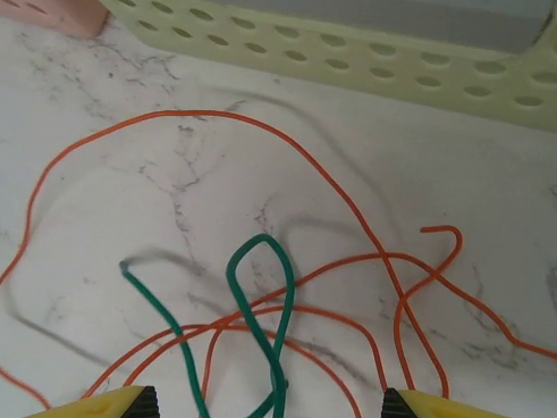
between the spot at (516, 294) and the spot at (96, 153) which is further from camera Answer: the spot at (96, 153)
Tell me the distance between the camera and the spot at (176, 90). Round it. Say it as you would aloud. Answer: nineteen centimetres
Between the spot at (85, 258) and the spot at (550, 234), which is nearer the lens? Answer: the spot at (550, 234)
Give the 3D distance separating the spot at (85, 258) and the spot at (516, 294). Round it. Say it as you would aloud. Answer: sixteen centimetres
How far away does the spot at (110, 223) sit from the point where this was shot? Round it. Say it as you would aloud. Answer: eighteen centimetres
